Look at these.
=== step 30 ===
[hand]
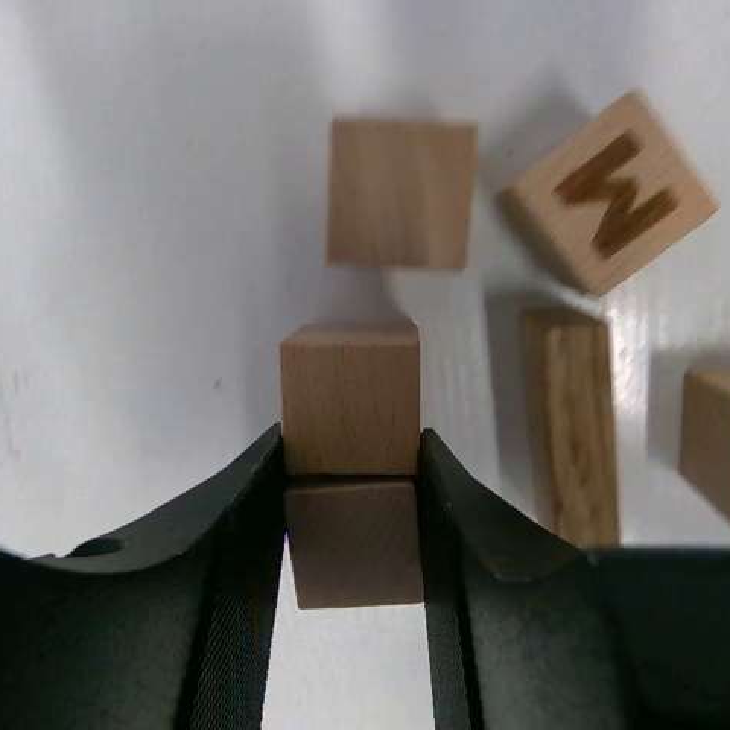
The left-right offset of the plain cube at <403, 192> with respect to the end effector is 1 centimetre to the right.
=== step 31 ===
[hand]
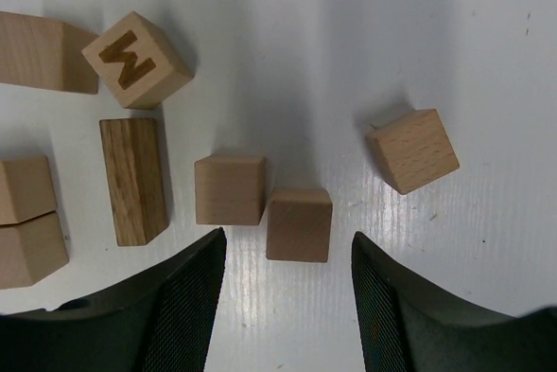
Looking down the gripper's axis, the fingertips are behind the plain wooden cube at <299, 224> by 2 centimetres.
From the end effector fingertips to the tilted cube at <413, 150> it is 7 centimetres.
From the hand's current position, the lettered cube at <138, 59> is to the left.
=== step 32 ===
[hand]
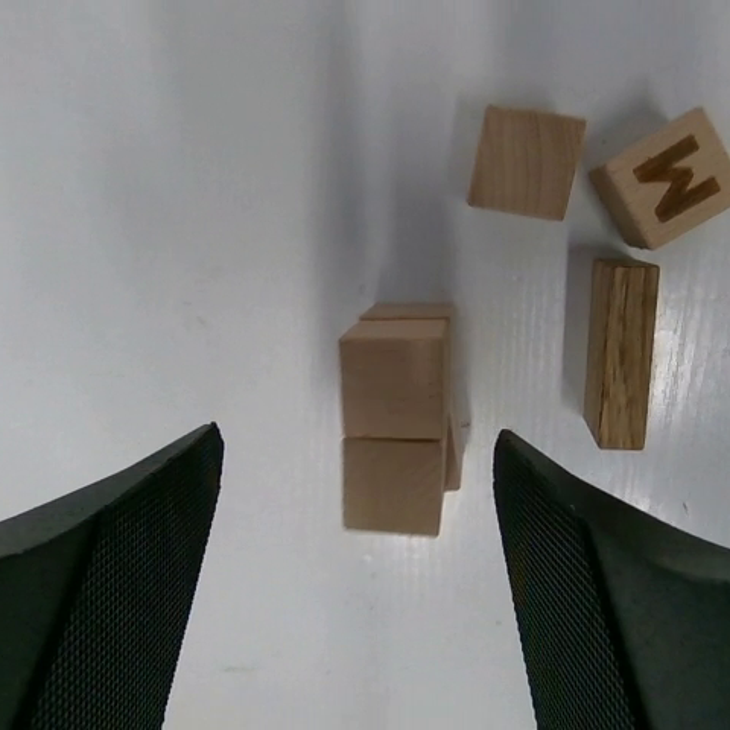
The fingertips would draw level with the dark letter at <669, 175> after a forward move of 7 centimetres.
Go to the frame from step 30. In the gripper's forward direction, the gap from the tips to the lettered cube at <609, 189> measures 2 centimetres.
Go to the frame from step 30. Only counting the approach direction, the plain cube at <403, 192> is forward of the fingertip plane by 2 centimetres.
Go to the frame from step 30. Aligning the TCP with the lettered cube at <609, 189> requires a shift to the right.
